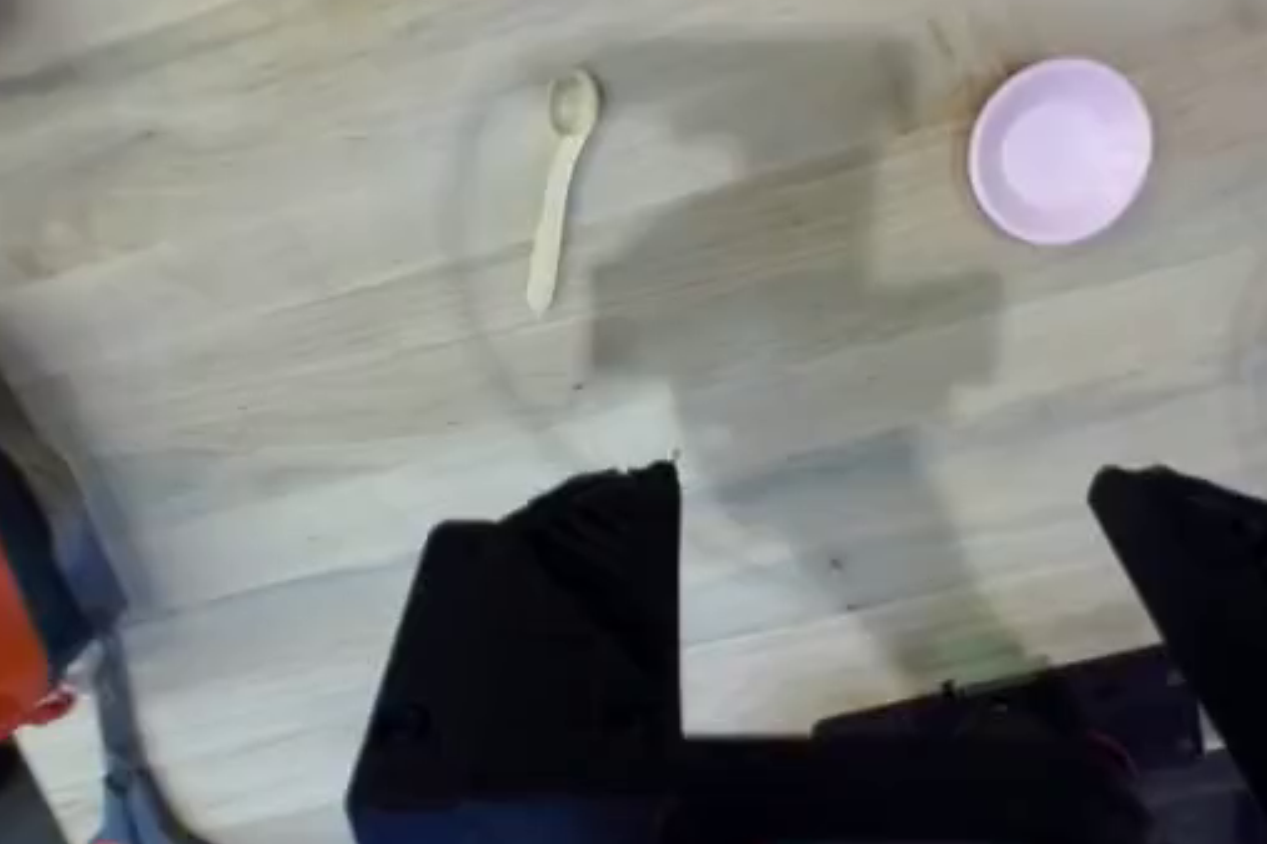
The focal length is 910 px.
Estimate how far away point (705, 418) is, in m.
0.456
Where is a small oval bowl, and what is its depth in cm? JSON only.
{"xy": [1063, 153], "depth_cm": 41.2}
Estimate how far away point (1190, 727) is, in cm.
48.6
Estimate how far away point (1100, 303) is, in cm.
43.4
